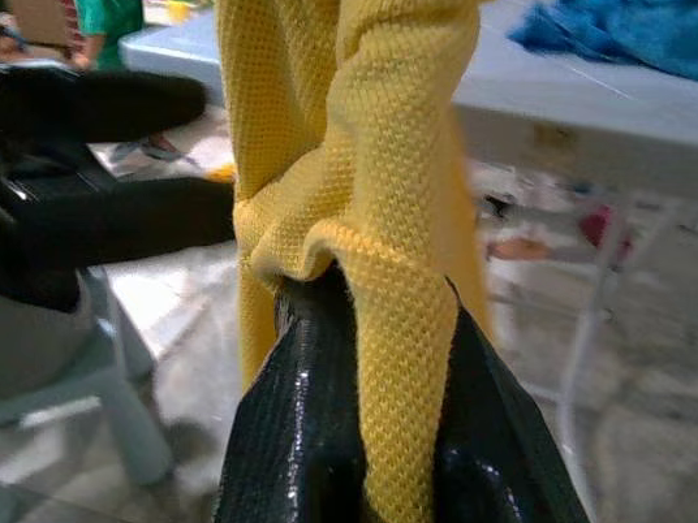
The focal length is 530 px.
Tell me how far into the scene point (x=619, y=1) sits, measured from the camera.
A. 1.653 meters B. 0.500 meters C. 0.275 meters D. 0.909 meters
B

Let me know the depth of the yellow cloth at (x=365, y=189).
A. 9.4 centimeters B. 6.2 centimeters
B

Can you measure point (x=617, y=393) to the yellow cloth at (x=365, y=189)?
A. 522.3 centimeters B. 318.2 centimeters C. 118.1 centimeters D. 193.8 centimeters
C

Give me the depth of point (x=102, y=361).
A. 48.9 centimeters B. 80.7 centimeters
B

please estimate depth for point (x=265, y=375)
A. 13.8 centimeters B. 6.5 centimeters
B

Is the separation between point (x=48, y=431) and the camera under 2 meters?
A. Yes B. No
A

